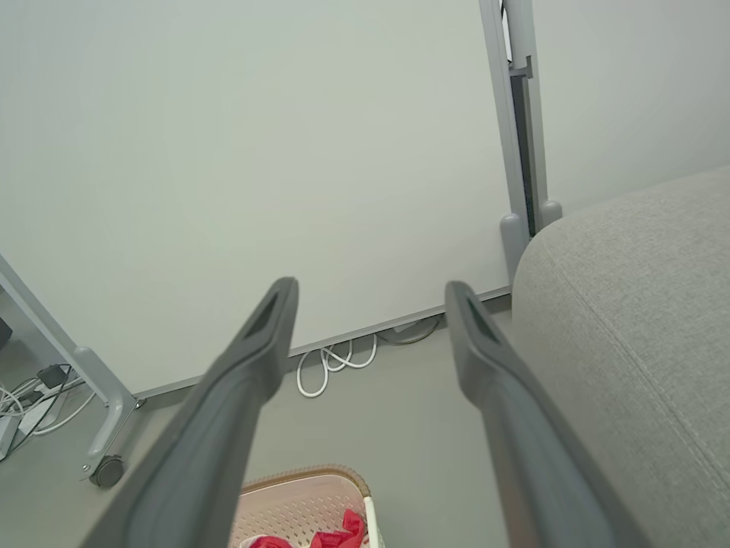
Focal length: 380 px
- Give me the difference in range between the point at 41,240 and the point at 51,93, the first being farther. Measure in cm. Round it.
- 12 centimetres
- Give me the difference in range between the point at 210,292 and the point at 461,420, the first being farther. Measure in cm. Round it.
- 11 centimetres
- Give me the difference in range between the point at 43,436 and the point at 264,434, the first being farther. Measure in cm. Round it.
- 24 centimetres
